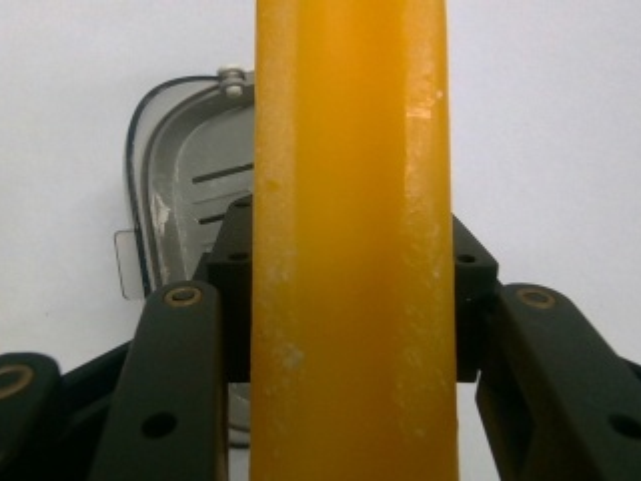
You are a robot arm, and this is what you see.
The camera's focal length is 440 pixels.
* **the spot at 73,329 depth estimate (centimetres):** 17.3
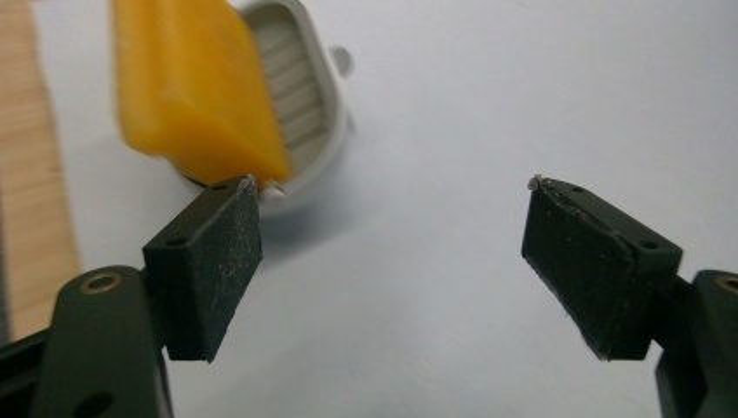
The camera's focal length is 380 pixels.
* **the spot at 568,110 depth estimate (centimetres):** 26.9
